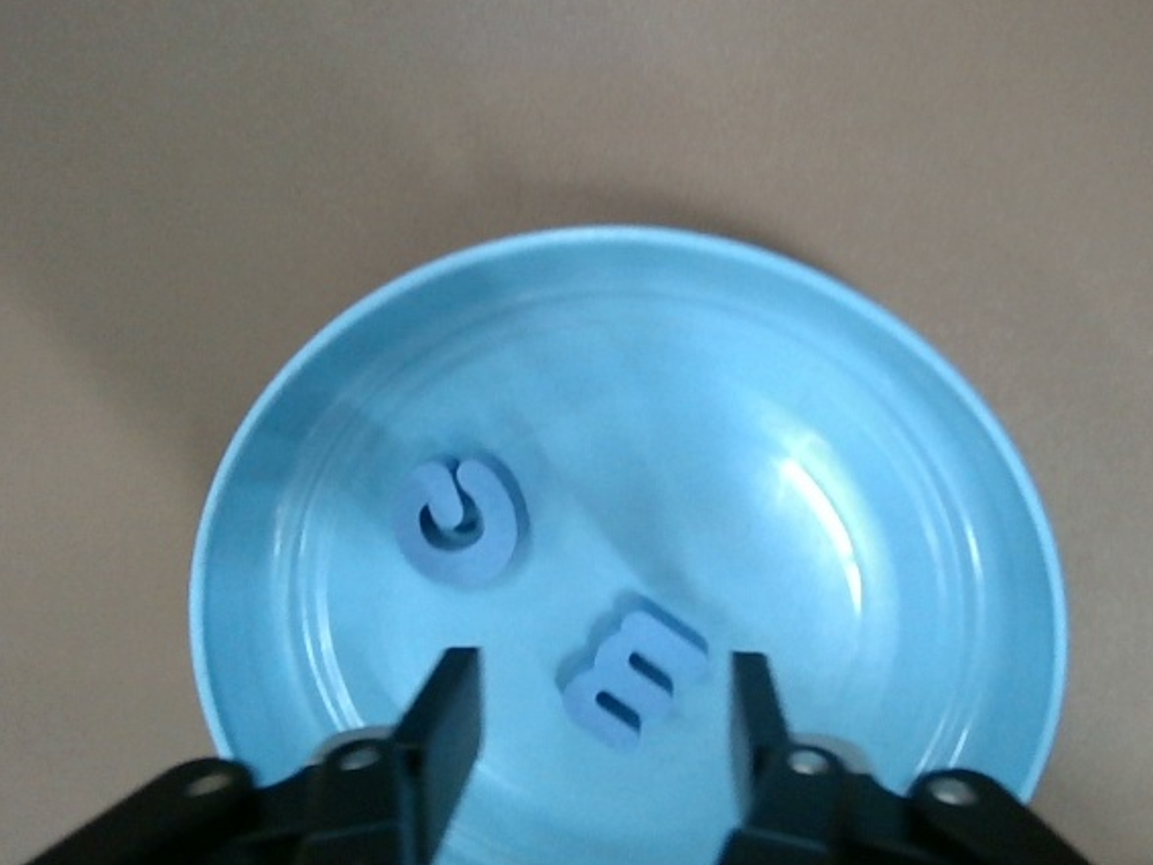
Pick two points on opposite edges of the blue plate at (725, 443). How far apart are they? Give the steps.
Real size ≈ 18.6 cm
Opposite edges: (195, 561), (1056, 561)
Apparent size = 1056 − 195 = 861 px
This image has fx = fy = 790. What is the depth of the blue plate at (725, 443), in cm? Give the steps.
Depth = focal length × real size ÷ apparent size = 790 × 18.6 ÷ 861 = 17.1 cm
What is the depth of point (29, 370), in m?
0.194
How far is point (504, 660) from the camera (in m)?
0.199
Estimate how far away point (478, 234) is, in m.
0.181
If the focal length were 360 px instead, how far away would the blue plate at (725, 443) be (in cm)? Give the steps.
Depth = focal length × real size ÷ apparent size = 360 × 18.6 ÷ 861 = 7.8 cm
